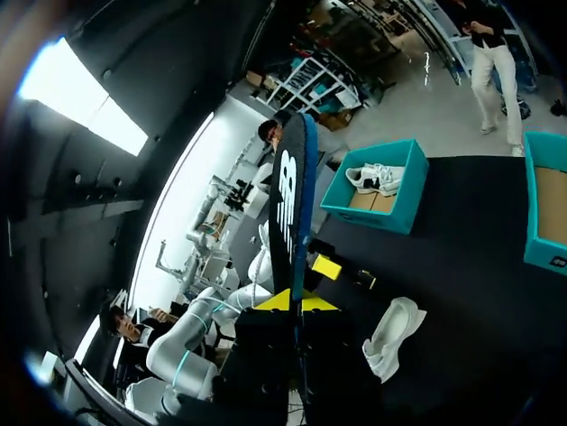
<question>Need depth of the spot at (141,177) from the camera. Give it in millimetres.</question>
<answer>Estimated at 3732 millimetres.</answer>
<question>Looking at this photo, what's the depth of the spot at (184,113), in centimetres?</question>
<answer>Depth: 387.6 centimetres.</answer>
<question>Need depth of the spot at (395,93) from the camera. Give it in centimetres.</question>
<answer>Depth: 226.6 centimetres.</answer>
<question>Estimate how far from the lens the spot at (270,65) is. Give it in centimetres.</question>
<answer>268.2 centimetres from the camera.</answer>
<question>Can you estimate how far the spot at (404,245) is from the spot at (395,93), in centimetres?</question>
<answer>approx 309.1 centimetres</answer>
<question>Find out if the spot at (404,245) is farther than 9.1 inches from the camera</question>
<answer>yes</answer>
